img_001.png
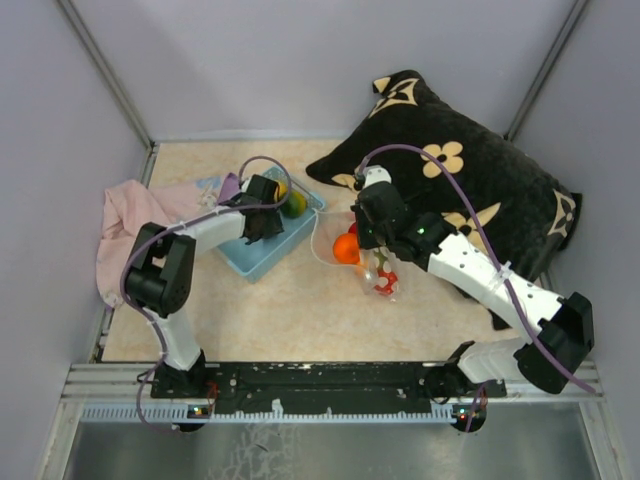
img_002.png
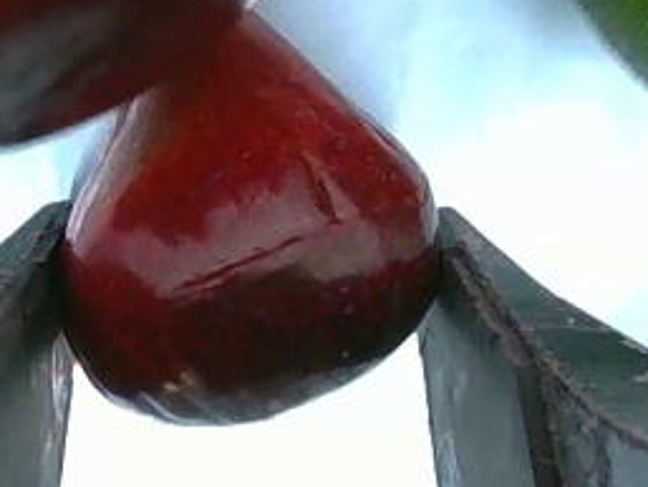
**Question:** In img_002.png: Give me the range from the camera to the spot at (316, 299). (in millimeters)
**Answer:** ~112 millimetres

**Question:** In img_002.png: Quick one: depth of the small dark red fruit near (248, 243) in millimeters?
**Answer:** ~109 millimetres

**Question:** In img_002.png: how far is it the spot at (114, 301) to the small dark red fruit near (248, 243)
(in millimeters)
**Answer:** ~17 millimetres

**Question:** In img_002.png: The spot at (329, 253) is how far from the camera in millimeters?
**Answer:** ~111 millimetres

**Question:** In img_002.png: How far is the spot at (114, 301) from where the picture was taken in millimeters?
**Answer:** ~113 millimetres

